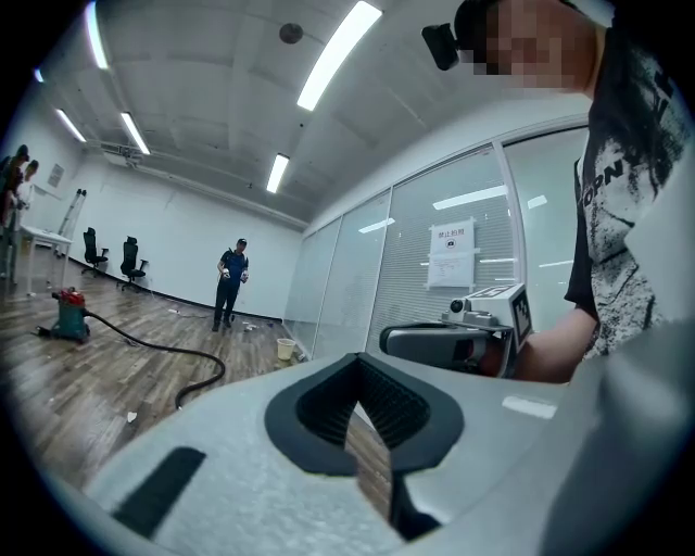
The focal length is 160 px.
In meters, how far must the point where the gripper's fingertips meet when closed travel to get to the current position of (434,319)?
1.107

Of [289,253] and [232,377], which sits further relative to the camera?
[289,253]

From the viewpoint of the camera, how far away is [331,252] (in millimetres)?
2640

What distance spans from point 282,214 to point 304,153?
5.191ft

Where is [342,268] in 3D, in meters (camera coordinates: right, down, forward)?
(-0.141, -0.098, 2.213)

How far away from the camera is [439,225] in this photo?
116.6cm

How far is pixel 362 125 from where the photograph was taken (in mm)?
2093

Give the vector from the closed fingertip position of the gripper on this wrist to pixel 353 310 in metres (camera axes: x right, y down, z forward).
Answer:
(-0.003, 0.326, 1.694)

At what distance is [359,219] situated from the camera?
2164 mm

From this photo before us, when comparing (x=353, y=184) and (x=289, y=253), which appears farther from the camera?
(x=289, y=253)

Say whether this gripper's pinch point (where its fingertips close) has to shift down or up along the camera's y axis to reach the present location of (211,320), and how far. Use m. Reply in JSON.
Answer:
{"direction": "down", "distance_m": 0.831}

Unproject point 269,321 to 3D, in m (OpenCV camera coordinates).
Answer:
(-2.165, 1.201, 3.936)

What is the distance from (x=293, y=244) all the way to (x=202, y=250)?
2384mm

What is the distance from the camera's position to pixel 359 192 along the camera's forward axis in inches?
92.59

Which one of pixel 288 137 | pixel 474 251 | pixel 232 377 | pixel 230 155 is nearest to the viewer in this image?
pixel 474 251

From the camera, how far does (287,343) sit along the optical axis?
2251 mm

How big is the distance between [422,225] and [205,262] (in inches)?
180.84

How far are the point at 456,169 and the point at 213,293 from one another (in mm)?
5017

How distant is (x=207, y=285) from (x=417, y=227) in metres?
4.565

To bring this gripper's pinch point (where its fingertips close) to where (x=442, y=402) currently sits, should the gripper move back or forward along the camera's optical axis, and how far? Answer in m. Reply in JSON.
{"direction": "back", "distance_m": 0.056}

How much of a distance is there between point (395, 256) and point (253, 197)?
3.949 m

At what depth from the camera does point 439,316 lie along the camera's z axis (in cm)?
101.9

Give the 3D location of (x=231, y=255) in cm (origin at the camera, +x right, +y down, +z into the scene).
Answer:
(-218.7, -36.7, 257.0)

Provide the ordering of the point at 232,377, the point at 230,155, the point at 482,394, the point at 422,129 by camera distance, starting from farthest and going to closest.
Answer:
the point at 230,155 > the point at 422,129 > the point at 232,377 > the point at 482,394

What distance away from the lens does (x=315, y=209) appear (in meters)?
4.176

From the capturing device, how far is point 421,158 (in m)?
1.437

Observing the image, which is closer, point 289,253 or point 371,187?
point 371,187
